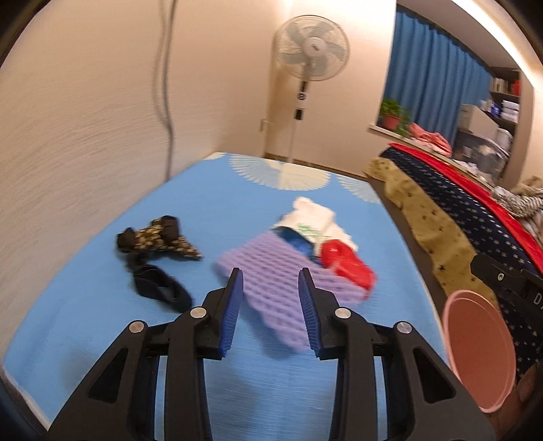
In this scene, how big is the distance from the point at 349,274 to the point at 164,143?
36.0 centimetres

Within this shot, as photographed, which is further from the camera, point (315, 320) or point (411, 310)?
point (411, 310)

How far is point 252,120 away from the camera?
0.946 m

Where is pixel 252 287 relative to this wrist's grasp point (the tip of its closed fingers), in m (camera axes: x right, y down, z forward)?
(-0.018, 0.028, 0.061)

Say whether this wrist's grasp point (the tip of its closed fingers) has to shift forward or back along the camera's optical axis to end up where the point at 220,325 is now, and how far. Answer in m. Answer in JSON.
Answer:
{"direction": "back", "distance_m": 0.055}

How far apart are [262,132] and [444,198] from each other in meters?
1.101

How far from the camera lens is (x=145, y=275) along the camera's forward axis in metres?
0.174

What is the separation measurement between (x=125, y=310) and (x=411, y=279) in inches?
14.02

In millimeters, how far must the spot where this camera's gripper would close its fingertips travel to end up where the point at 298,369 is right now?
94

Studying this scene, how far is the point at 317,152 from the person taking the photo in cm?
148.4

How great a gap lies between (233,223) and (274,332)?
17.7 centimetres

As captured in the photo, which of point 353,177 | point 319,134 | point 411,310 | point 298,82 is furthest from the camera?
point 353,177

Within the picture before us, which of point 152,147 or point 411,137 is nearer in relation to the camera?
point 152,147

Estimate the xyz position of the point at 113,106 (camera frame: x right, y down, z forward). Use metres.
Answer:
(-0.201, -0.146, 0.176)

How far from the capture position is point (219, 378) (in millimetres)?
128

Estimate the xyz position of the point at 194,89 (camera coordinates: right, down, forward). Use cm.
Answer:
(-16.1, -27.9, 35.3)

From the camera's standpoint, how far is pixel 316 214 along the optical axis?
306mm

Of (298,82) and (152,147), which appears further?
(298,82)

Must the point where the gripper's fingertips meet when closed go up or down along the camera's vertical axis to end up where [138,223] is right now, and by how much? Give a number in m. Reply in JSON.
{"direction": "up", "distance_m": 0.033}

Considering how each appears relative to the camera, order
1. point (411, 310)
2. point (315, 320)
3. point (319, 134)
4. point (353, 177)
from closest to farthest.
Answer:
point (315, 320)
point (411, 310)
point (319, 134)
point (353, 177)

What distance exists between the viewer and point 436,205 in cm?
50.5

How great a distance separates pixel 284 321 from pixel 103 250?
231 millimetres

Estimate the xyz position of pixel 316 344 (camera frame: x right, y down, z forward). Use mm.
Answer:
(16, 45, 66)

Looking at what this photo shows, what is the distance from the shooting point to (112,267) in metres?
0.187

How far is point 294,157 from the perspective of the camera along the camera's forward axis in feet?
4.999

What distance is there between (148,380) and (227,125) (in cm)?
69.5

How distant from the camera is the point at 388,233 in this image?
0.343 metres
